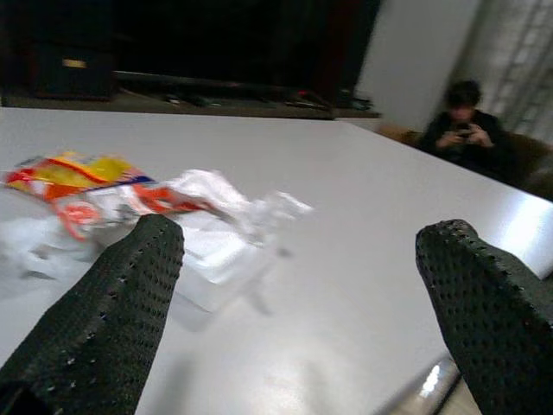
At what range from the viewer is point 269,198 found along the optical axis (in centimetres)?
31.8

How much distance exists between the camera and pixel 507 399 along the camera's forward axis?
65 mm

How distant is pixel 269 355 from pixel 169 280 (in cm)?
16.7

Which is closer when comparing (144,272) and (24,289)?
(144,272)

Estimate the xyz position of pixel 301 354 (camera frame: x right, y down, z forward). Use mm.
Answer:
(18, 104, 239)

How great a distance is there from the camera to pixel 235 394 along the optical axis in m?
0.204

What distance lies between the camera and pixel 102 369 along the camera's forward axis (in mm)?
59

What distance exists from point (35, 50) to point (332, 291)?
107.8 cm

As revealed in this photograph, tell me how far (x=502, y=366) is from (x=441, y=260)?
29mm

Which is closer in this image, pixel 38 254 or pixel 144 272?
pixel 144 272

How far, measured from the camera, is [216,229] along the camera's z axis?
0.313m

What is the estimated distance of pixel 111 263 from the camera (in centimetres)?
7.1

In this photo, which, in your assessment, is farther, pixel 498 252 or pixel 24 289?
pixel 24 289

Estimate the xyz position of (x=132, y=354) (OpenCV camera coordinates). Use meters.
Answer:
(-0.028, 0.030, 0.068)

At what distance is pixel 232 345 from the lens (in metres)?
0.236

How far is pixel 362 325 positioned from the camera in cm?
27.3

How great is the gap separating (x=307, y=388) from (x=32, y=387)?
199mm
